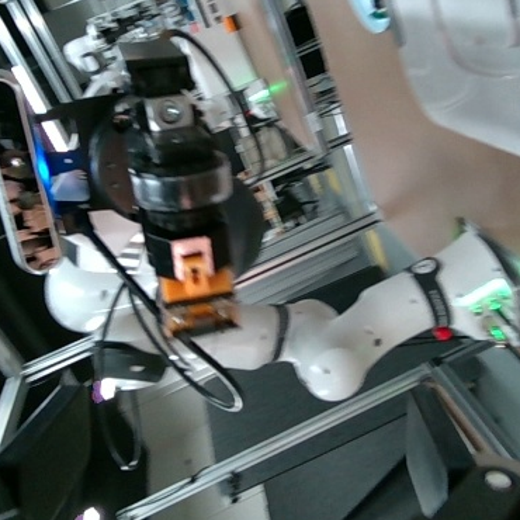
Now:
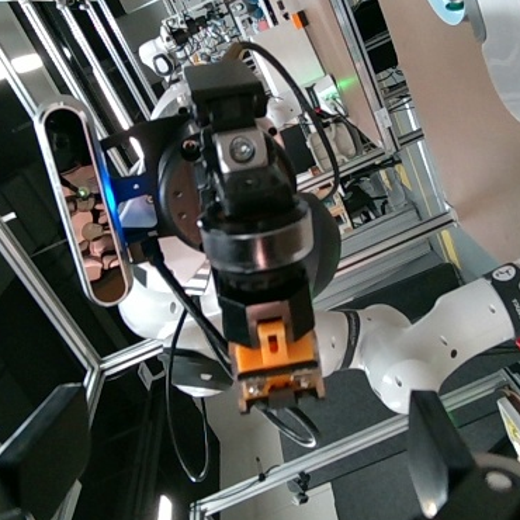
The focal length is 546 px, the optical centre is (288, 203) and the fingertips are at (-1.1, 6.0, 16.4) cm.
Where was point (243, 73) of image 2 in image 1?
[172, 49]
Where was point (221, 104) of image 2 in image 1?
[152, 73]
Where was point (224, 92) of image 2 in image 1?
[154, 62]
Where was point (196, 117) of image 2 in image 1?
[128, 89]
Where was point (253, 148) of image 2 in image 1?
[181, 110]
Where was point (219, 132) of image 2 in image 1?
[150, 97]
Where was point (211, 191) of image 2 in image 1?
[142, 153]
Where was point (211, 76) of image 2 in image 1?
[143, 50]
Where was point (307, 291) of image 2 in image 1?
[225, 234]
